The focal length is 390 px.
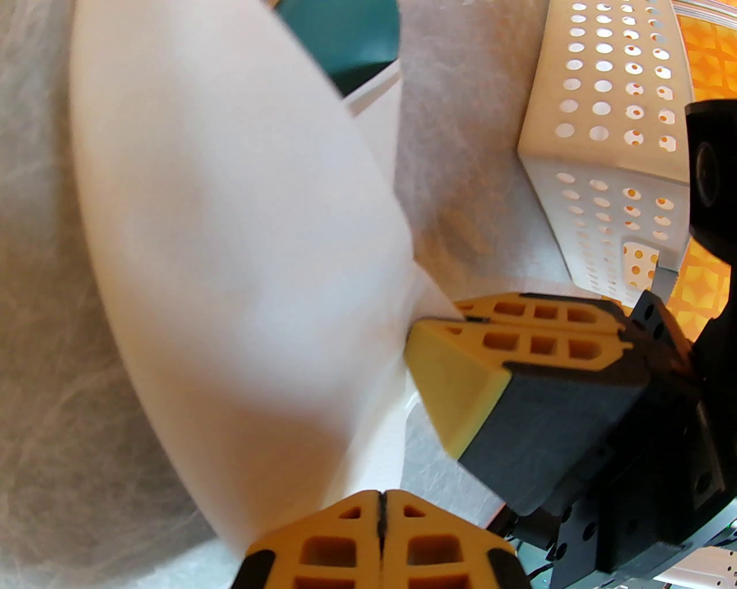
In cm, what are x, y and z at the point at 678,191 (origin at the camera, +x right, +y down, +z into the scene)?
(11.5, -4.3, 10.1)

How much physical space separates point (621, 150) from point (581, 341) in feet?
0.275

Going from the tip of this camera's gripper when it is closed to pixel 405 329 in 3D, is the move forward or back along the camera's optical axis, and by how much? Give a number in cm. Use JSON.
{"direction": "forward", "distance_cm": 1.9}

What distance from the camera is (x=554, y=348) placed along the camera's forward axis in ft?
0.308

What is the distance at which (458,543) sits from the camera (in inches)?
2.52

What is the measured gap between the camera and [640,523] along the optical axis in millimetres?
65

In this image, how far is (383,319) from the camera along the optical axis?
0.323 ft

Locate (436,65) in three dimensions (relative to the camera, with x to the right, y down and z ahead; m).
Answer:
(0.021, -0.074, 0.099)

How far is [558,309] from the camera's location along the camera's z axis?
11.2 cm

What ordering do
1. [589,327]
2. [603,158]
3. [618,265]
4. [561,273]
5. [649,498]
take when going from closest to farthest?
[649,498] → [589,327] → [603,158] → [618,265] → [561,273]

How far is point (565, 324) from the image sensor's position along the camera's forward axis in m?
0.103

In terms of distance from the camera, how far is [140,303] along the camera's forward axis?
0.051m

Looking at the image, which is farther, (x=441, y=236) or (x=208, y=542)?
(x=441, y=236)

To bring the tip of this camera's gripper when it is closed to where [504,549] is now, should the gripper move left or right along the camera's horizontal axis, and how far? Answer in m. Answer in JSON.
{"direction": "right", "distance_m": 0.031}

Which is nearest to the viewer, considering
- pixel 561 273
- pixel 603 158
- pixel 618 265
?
pixel 603 158

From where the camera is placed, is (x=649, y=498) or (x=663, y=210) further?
(x=663, y=210)

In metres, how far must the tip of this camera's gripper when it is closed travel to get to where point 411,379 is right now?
0.042

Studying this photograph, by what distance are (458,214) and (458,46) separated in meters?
0.061

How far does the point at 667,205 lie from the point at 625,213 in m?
0.027

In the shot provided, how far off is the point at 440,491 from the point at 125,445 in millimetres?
169

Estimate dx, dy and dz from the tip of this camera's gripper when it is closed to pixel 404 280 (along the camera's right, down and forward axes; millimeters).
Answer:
(15, -53, 10)

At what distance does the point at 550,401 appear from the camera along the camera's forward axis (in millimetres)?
83

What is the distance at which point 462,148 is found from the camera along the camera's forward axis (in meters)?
0.120

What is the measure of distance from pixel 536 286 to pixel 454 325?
13.2 cm

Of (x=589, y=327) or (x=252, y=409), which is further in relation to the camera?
(x=589, y=327)

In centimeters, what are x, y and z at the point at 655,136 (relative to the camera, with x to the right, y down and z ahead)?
(11.1, -6.6, 10.5)

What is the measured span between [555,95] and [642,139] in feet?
0.155
